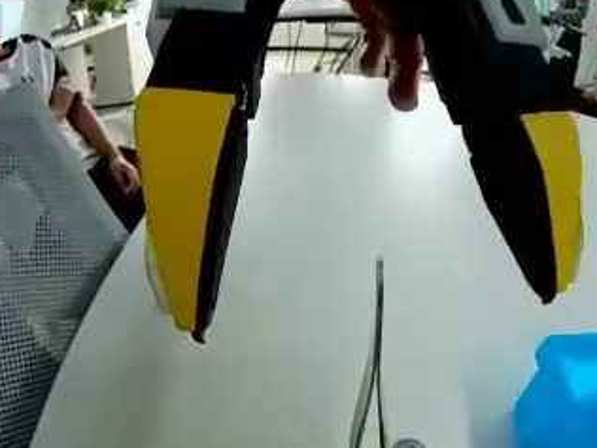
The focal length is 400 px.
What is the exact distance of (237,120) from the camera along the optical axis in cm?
8.4

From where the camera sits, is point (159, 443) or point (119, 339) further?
point (119, 339)

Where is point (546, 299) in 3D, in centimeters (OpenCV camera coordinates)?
(6.5, 1.8, 8.9)

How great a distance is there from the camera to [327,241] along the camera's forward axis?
294 millimetres

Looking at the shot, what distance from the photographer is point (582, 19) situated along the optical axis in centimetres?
142.6

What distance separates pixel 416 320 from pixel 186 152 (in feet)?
0.627

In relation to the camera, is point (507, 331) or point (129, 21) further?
point (129, 21)

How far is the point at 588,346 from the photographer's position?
0.481 ft

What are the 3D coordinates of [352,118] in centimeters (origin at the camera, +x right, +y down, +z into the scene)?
(6.6, -13.9, 50.6)

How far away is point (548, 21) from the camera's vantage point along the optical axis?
1.398 m

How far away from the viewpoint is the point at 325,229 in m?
0.306

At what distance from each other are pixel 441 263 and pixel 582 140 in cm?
44.2

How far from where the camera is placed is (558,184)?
8.5cm

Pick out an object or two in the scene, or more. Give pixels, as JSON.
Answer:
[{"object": "tweezers", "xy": [373, 369]}]

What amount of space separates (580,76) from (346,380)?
2.572m

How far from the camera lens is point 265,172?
38.4cm

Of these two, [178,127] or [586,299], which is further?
[586,299]

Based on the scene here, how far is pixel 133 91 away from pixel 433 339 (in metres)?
3.447
